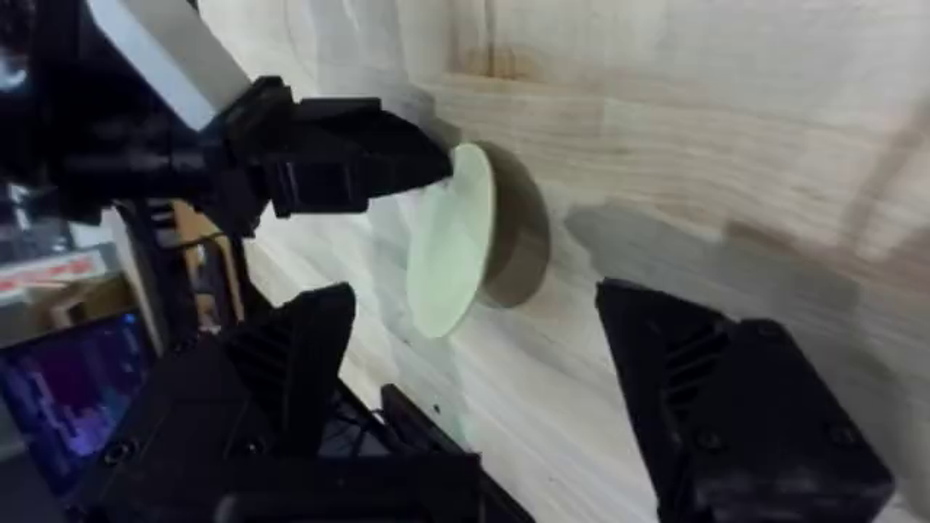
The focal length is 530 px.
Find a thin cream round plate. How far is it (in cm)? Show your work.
Pixel: (454, 230)
Edge pixels: (434, 337), (468, 144)
Span in pixels = sqrt((468 - 434)^2 + (337 - 144)^2) = 196 px
Actual span: about 11.3 cm
Depth = focal length * actual span / span in pixels = 530 * 11.3 / 196 = 30.6 cm
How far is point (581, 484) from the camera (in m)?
0.315
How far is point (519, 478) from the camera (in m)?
0.368
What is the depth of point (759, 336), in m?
0.142
